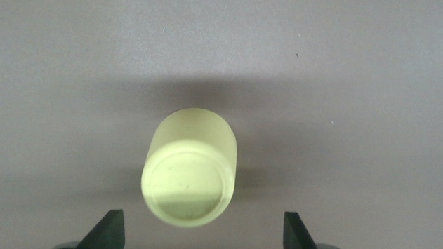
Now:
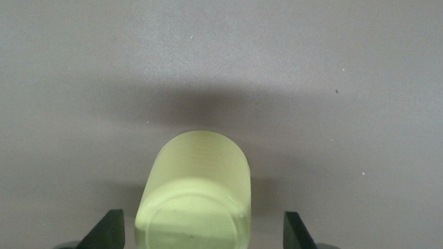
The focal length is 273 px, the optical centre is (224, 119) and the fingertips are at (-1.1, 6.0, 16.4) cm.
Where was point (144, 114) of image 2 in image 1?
[135, 103]
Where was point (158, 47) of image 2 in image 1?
[137, 43]
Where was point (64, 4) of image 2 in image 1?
[50, 19]
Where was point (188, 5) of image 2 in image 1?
[156, 2]
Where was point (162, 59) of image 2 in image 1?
[142, 53]
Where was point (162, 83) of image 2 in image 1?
[146, 74]
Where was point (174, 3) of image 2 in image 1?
[143, 2]
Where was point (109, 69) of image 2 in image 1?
[99, 68]
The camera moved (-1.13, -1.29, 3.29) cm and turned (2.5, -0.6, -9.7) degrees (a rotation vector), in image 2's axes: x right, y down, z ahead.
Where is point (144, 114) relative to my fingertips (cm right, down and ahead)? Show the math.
In image 1: (135, 103)
Lens distortion: small
Corrected for the turn = (135, 103) rotated by (-2.5, 0.6, 9.7) degrees = (141, 100)
Disparity in y = 100 - 114 = -14 px
Pixels from centre = 100 - 119 = -19 px
Depth = (focal length · move down - pixels from centre · move ahead) / disparity = (273 · (-1.29) - (-19) · 3.29) / (-14) = (-352.17 - (-62.51)) / (-14) = -289.66 / (-14) = 20.7 cm
Right of the camera = (x - centre x) · depth / focal length = (144 - 224) · 20.7 / 273 = -6.1 cm
Down from the camera = (y - centre y) · depth / focal length = (114 - 119) · 20.7 / 273 = -0.4 cm
From the fingertips = (right, down, depth) - fingertips = (-6.1, -0.4, 20.7) - (-1.1, 6.0, 16.4) = (-5.0, -6.4, 4.3) cm
Between the fingers? no
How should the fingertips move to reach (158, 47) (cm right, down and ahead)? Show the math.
In image 1: (137, 43)
Lens distortion: small
Corrected for the turn = (137, 43) rotated by (-2.5, 0.6, 9.7) degrees = (154, 43)
Disparity in x = 154 - 158 = -4 px, too small to triangulate
Estimated depth ≈ 19.6 cm
Right of the camera = (x - centre x) · depth / focal length = (158 - 224) · 19.6 / 273 = -4.7 cm
Down from the camera = (y - centre y) · depth / focal length = (47 - 119) · 19.6 / 273 = -5.2 cm
From the fingertips = (right, down, depth) - fingertips = (-4.7, -5.2, 19.6) - (-1.1, 6.0, 16.4) = (-3.6, -11.2, 3.2) cm
Between the fingers? no
